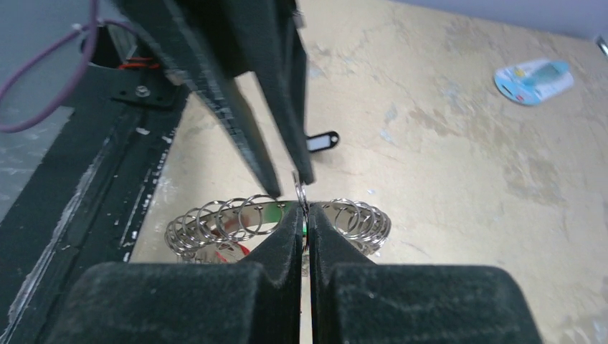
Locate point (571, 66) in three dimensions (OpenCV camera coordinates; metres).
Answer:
(0.466, -0.197, 0.547)

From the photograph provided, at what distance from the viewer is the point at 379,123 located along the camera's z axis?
40.3 cm

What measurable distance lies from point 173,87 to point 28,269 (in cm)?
22.7

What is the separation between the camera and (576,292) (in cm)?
32.5

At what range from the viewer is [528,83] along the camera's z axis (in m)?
0.49

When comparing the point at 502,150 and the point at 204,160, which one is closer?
the point at 204,160

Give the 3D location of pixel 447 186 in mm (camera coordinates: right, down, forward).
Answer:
(163, 11, 369)

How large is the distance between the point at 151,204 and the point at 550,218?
0.45 m

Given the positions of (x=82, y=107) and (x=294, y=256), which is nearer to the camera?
(x=294, y=256)

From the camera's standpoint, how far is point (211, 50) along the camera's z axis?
0.12m

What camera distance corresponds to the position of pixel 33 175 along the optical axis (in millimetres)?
290

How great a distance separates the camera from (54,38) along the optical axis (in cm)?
37.9

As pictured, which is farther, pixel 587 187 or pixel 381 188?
pixel 587 187

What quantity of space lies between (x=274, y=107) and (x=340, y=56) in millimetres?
374

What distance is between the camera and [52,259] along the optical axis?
0.849ft

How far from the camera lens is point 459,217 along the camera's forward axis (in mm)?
349

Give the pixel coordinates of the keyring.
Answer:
(236, 213)

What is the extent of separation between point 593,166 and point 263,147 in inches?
19.84
